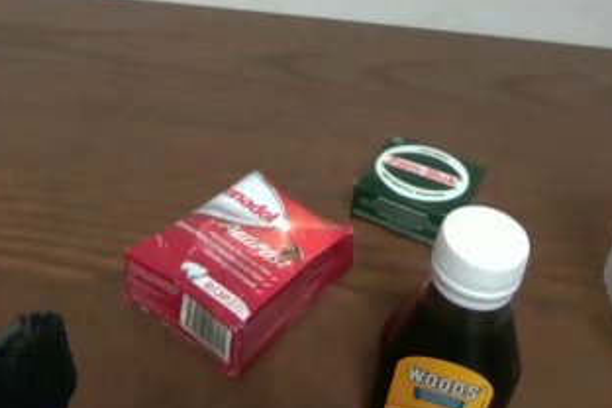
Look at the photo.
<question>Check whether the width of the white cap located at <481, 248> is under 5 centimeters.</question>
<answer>yes</answer>
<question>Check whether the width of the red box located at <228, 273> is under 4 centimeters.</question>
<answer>no</answer>
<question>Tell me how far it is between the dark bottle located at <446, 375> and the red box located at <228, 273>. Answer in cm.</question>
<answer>approx. 10.7 centimeters</answer>
